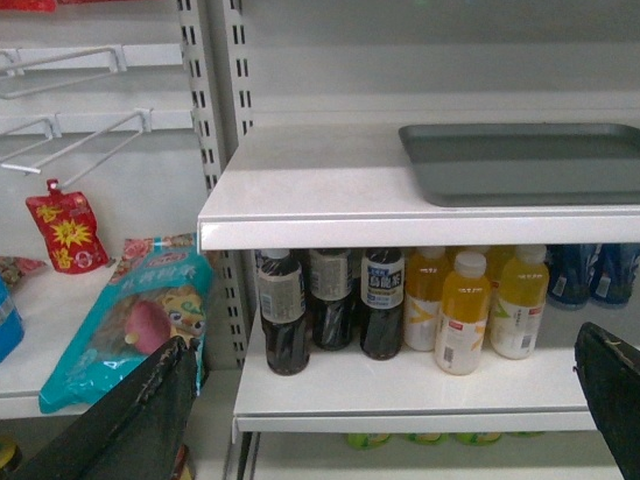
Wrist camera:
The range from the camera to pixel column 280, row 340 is 672 mm.
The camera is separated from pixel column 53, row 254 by 859 mm.
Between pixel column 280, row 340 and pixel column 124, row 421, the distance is 610 mm.
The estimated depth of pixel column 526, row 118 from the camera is 776 mm.
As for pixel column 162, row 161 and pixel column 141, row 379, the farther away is pixel column 162, row 161.
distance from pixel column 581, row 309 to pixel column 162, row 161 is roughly 776 mm
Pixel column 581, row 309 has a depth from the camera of 801 mm.
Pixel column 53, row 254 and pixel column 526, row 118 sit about 861 mm from each other.
